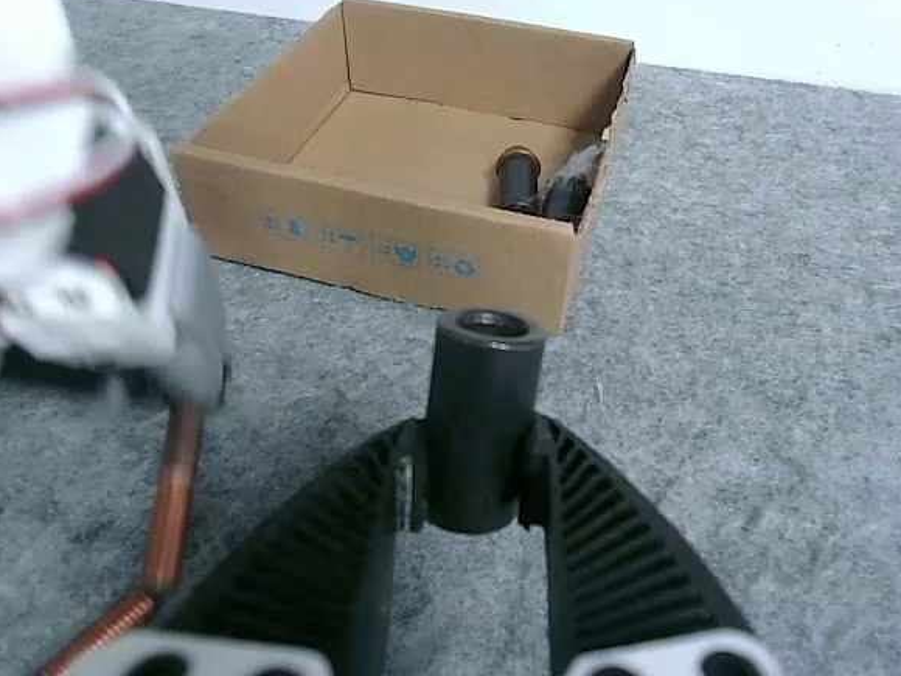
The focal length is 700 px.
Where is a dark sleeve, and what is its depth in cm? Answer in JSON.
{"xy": [476, 420], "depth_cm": 10.8}
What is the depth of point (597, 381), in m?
0.249
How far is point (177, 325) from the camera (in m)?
0.146
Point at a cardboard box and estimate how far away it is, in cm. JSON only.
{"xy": [386, 247], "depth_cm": 25.5}
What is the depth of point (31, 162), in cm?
12.5
